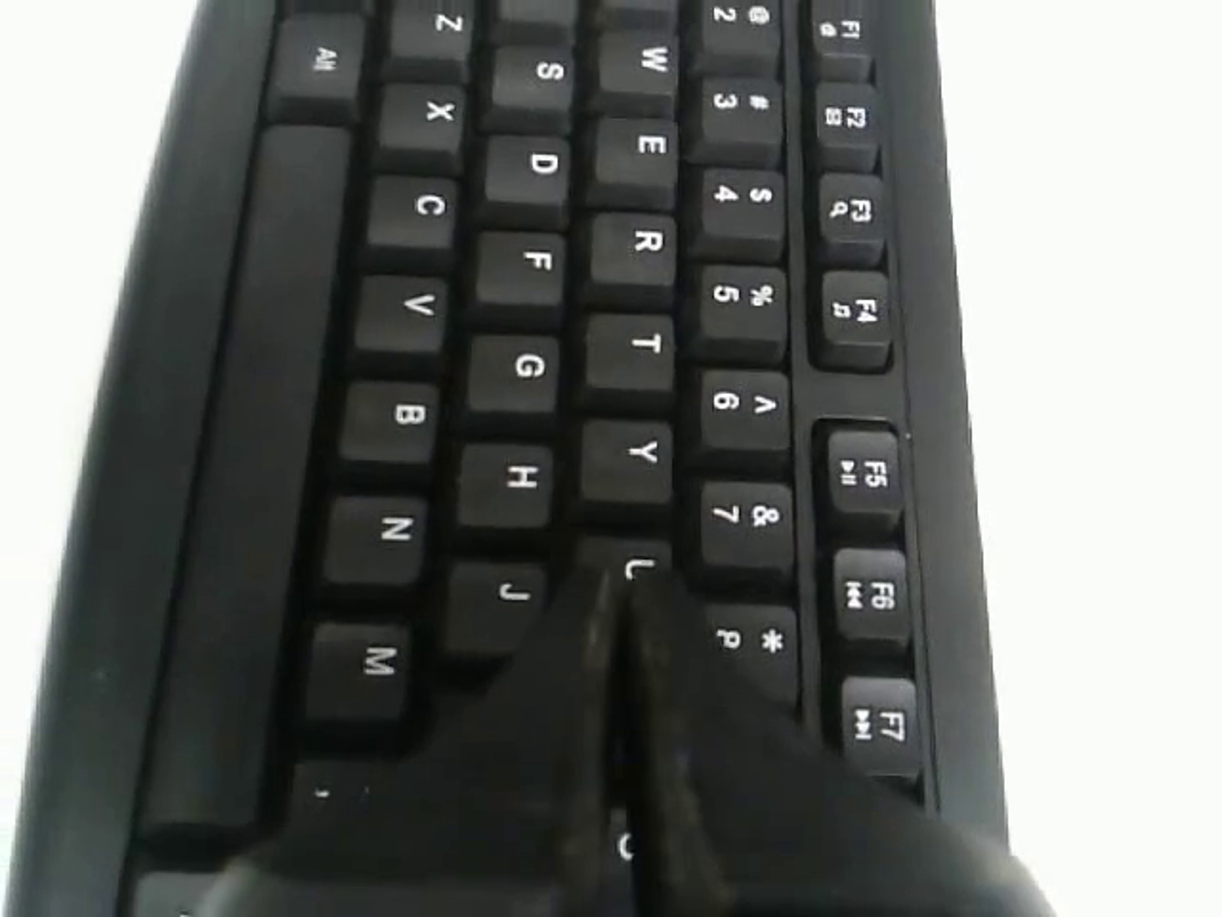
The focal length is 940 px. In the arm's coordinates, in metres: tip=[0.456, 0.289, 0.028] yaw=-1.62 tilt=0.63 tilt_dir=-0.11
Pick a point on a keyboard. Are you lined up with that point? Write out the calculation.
Keyboard: at (516, 295)
Spot straight below the gripper: (612, 683)
Offset right in the image ≈ -0.017 m
Offset up in the image ≈ 0.061 m
Image right, in the arm's axes = (cos(yaw), sin(yaw)) = (cos(-1.62), sin(-1.62)) = (-0.049, -0.999)
Image up, in the arm's axes = (-sin(yaw), cos(yaw)) = (0.999, -0.049)
Move = offset right × image right + offset up × image up = -0.017 × (-0.049, -0.999) + 0.061 × (0.999, -0.049) = (0.062, 0.014) m
New position = tip + move = (0.456, 0.289) + (0.062, 0.014) = (0.518, 0.303) m
Length of the move = √(0.062² + 0.014²) = 0.064 m
Lined up (within 0.02 m)? 0.064 ≥ 0.02, so no
